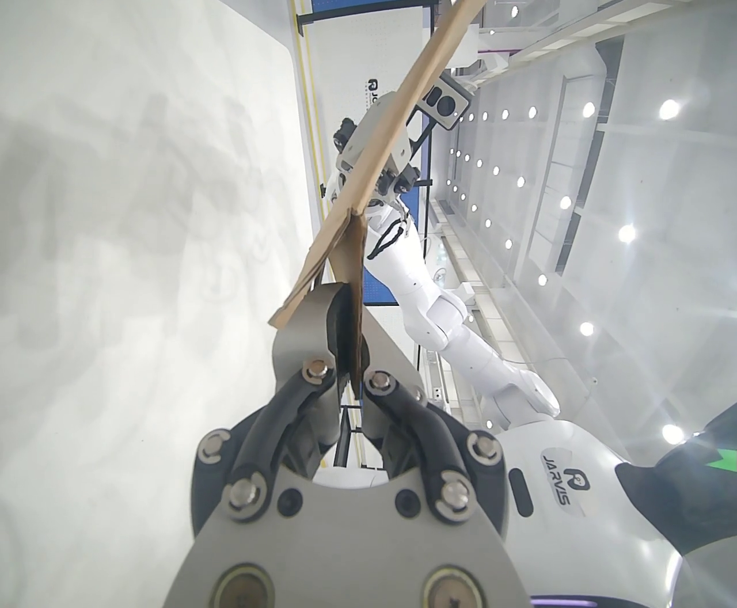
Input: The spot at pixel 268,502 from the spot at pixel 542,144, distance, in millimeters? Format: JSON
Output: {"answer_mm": 6295}
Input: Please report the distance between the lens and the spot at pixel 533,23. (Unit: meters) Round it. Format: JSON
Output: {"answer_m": 3.85}
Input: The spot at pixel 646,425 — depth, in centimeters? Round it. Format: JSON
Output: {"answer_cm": 300}
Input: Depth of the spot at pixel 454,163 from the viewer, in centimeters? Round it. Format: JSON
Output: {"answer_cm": 664}
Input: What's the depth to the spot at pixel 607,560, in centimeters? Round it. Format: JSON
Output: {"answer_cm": 30}
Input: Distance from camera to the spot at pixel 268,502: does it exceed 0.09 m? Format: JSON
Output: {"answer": false}
